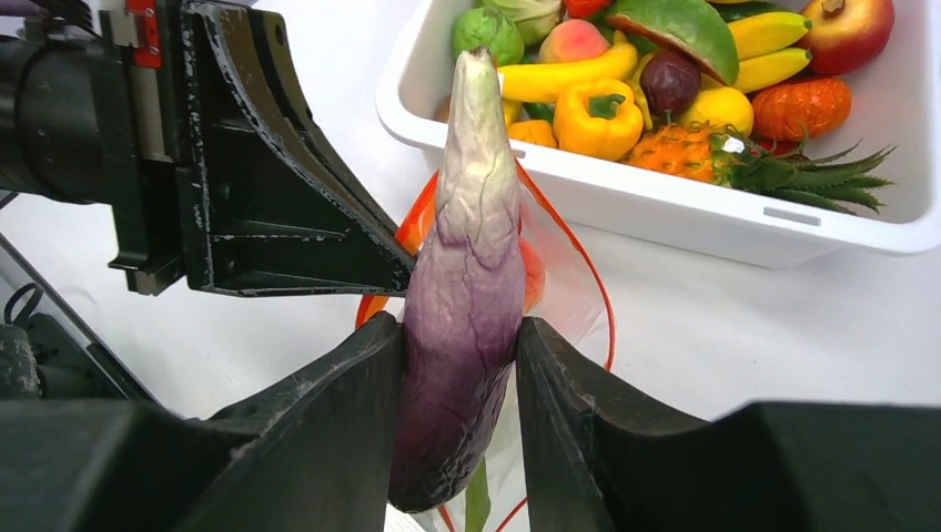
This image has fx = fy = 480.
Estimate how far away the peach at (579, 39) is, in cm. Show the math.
Real span: about 6.1 cm
Endpoints: (542, 43), (603, 37)
Span in the image = sqrt((603 - 542)^2 + (43 - 37)^2) = 61 px
Distance = focal length * real span / span in the image = 480 * 6.1 / 61 = 48.0 cm
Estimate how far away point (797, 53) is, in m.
0.429
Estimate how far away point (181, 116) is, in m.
0.150
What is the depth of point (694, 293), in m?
0.461
